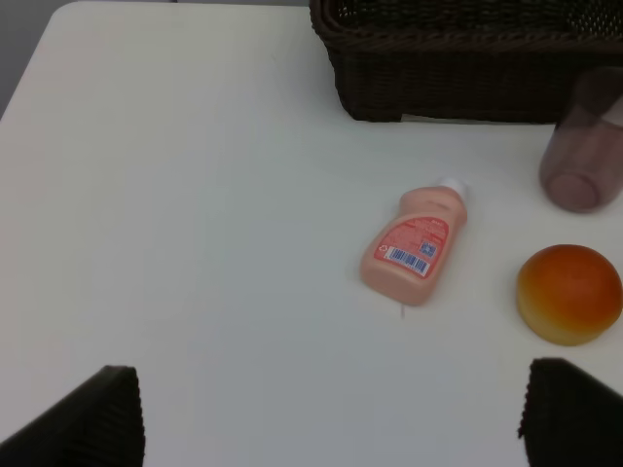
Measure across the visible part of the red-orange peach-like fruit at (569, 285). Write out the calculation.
Real span ≈ 7.0 cm
Opposite edges: (569, 245), (569, 345)
Span in the image = 345 - 245 = 100 px
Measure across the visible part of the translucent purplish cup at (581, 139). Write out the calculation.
Real span ≈ 10.6 cm
Opposite edges: (581, 77), (581, 212)
Span in the image = 212 - 77 = 135 px
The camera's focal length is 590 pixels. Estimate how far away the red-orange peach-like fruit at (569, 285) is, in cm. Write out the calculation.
Distance from the camera = focal length * real span / span in the image = 590 * 7.0 / 100 = 41.3 cm
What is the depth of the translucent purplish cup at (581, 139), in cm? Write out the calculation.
Distance from the camera = focal length * real span / span in the image = 590 * 10.6 / 135 = 46.3 cm
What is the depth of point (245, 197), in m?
0.488
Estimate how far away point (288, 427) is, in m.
0.375
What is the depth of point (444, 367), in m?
0.404
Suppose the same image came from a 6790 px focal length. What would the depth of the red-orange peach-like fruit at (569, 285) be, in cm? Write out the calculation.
Distance from the camera = focal length * real span / span in the image = 6790 * 7.0 / 100 = 475.3 cm
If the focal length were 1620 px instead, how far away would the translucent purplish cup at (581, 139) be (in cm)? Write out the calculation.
Distance from the camera = focal length * real span / span in the image = 1620 * 10.6 / 135 = 127.2 cm
